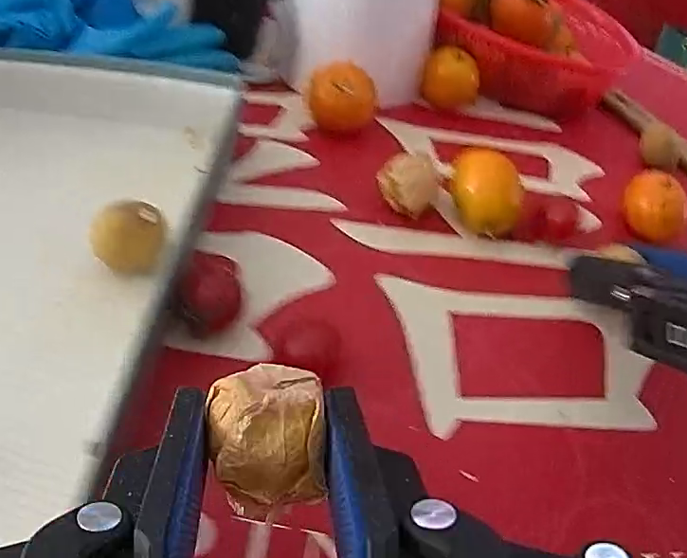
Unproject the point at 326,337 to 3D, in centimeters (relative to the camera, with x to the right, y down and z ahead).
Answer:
(-0.5, 1.9, 19.0)

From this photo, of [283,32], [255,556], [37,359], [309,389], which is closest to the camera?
[309,389]

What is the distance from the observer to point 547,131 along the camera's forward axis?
1.089 feet

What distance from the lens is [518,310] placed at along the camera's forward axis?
0.230m

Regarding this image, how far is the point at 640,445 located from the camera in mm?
195

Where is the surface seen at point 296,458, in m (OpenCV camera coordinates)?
(-0.008, 0.033, 0.105)

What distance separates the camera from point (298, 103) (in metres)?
0.304

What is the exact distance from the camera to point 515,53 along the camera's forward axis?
0.288m

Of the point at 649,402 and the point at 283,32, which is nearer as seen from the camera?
the point at 649,402

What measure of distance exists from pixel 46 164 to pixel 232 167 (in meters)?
0.086

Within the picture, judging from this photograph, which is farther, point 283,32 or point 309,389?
point 283,32

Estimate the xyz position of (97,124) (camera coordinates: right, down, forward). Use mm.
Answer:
(-118, -75, 257)

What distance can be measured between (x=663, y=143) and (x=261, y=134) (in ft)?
0.800

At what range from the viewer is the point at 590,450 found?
0.628 feet

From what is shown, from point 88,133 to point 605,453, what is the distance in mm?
262

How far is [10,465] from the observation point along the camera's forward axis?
0.483ft

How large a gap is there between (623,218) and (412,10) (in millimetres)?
155

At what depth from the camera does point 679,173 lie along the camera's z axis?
1.100ft

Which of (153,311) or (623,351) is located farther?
(623,351)

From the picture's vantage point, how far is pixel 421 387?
0.198 metres

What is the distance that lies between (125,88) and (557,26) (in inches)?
11.27

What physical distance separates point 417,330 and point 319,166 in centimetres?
9.8

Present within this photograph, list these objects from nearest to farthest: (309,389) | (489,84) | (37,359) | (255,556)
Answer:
(309,389), (255,556), (37,359), (489,84)
